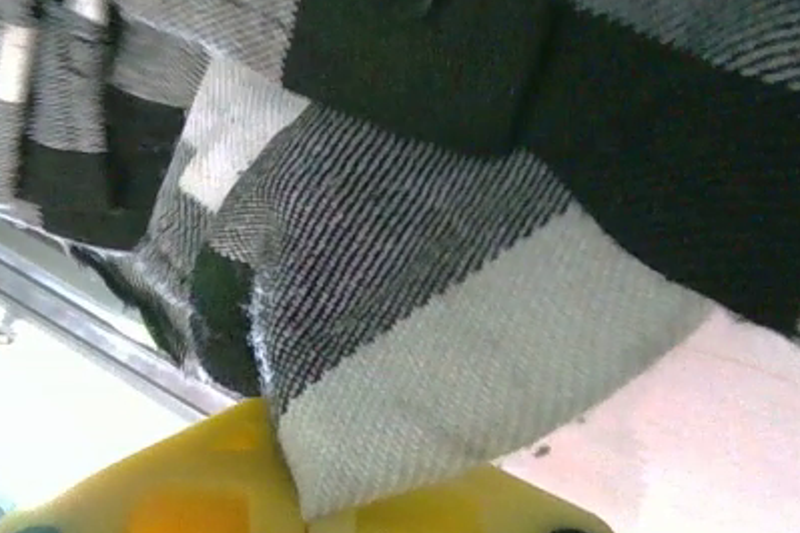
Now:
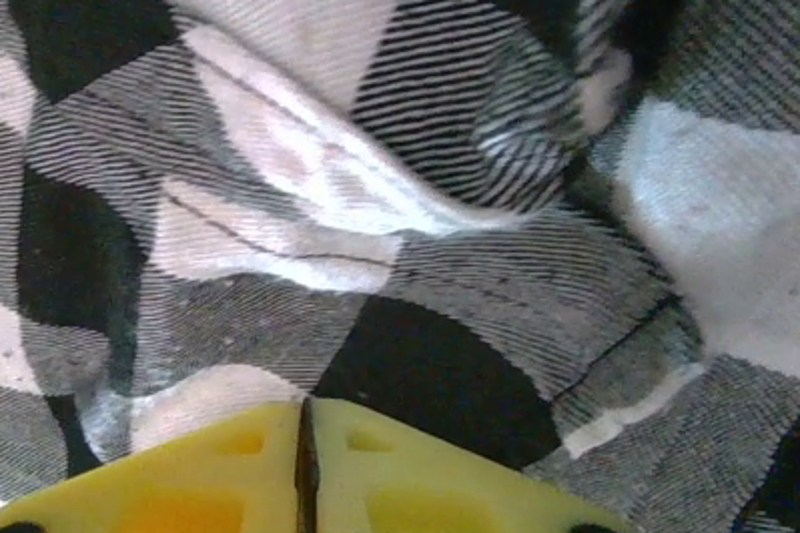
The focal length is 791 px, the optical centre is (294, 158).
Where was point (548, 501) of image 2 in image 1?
on the gripper
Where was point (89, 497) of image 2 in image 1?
on the gripper
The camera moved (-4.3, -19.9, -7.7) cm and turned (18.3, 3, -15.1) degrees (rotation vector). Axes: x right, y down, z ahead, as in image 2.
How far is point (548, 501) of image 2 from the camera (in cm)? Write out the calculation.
Same point in image 1: it moves with the camera, so can't triangulate
Depth by eye ≈ 6.7 cm
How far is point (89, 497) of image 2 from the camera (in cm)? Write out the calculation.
Same point in image 1: it moves with the camera, so can't triangulate
Depth by eye ≈ 6.7 cm
